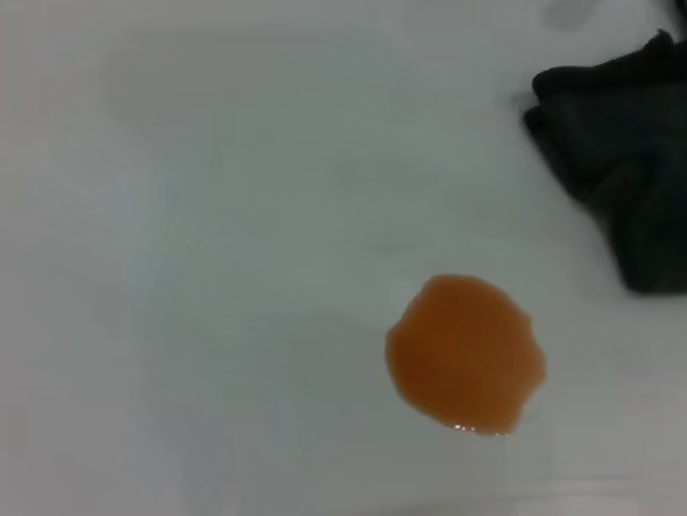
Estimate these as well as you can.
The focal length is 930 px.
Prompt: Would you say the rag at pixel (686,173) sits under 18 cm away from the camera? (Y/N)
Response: N.

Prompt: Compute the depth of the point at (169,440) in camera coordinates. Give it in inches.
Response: 9.9 in.

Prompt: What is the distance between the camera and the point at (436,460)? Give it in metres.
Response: 0.265 m.

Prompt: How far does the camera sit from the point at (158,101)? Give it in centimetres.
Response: 30.8 cm.

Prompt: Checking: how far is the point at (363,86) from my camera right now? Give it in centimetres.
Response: 32.8 cm.

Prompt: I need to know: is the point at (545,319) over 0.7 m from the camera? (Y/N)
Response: N.

